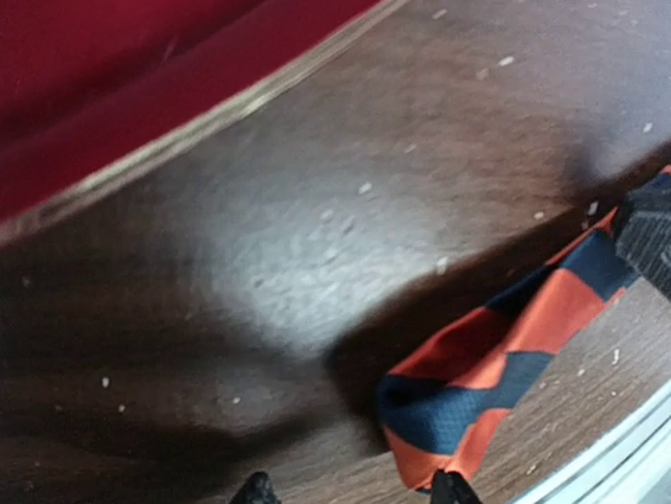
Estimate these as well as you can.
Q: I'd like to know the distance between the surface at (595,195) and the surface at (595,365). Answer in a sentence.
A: They're about 79 mm apart.
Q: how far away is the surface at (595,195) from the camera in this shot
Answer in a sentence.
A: It's roughly 142 mm from the lens.
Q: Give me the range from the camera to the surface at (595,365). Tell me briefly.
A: 175 mm, roughly.
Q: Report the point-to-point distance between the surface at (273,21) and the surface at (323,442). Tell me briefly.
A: Close to 94 mm.
